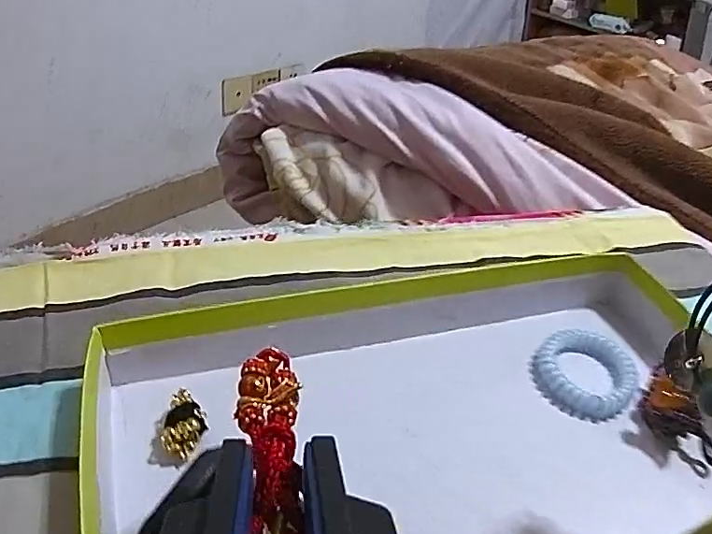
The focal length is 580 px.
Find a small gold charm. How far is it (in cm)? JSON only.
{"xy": [181, 426], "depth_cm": 21.1}
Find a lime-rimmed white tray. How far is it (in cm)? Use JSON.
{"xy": [630, 265], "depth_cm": 27.0}
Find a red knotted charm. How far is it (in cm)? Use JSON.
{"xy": [272, 412], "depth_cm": 13.9}
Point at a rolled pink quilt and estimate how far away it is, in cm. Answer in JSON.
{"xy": [377, 160], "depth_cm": 56.1}
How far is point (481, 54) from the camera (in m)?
0.619
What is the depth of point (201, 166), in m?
1.380
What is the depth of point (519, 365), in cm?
25.3
